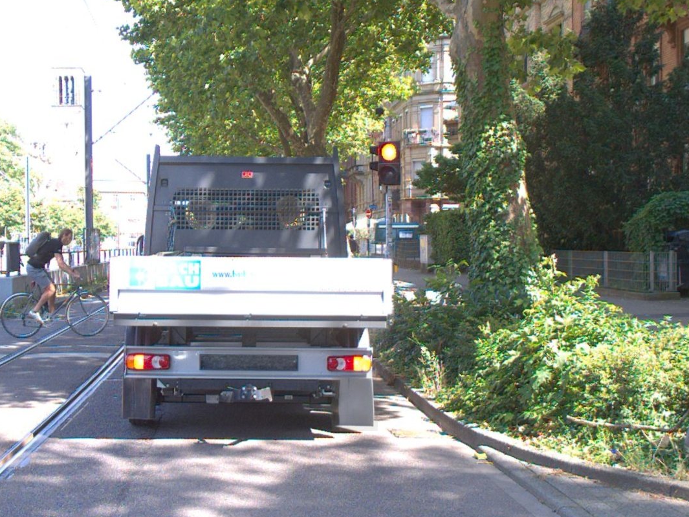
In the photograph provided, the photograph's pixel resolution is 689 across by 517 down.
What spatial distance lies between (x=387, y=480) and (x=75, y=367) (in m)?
6.19

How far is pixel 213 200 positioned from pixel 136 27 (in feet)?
72.5

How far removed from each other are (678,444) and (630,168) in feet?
83.8

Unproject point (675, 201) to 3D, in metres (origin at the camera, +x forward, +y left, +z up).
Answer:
(24.31, -7.39, 1.22)

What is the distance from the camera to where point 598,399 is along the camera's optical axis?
25.0 ft

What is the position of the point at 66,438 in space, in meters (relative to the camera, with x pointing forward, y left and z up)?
(8.03, 2.17, -1.35)

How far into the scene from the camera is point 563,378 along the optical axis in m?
8.03

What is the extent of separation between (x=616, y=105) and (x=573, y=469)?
73.7 ft

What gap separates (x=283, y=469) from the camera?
281 inches

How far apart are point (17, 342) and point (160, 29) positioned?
12.6 m

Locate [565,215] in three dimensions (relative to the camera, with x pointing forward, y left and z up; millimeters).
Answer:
(28624, -5870, 1100)

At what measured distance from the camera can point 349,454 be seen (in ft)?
25.1

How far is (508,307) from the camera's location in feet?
36.2

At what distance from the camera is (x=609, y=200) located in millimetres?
28817

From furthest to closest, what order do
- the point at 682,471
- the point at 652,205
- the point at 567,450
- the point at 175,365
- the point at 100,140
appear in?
the point at 100,140, the point at 652,205, the point at 175,365, the point at 567,450, the point at 682,471

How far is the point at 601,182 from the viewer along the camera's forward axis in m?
27.8

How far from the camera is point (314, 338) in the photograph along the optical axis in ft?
27.9

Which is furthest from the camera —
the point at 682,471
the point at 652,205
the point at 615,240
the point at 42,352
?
the point at 615,240

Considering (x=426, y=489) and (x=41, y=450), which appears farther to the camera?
(x=41, y=450)

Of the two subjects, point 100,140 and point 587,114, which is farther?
point 100,140

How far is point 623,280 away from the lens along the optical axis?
2893 centimetres

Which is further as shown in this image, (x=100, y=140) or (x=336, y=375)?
(x=100, y=140)

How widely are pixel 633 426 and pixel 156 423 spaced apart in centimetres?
371
